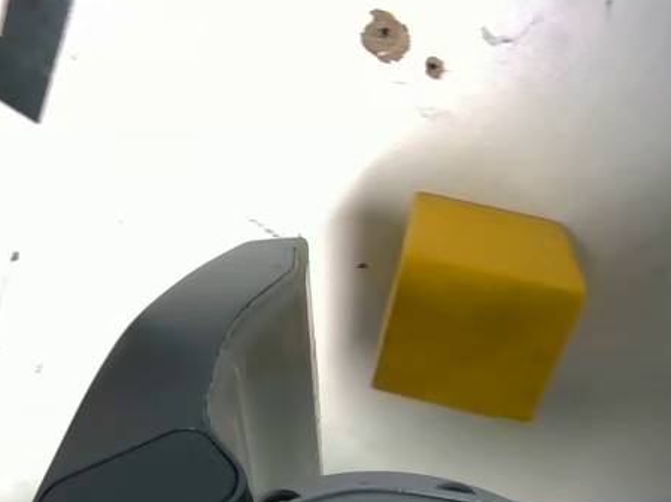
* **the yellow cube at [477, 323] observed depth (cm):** 13.3
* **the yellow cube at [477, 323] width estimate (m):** 0.041
